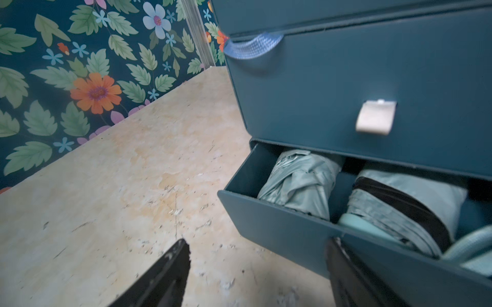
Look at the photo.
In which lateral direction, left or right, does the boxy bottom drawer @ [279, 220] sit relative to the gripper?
For the boxy bottom drawer @ [279, 220], it's right.
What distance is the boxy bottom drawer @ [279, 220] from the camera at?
Looks like 11.7 cm.
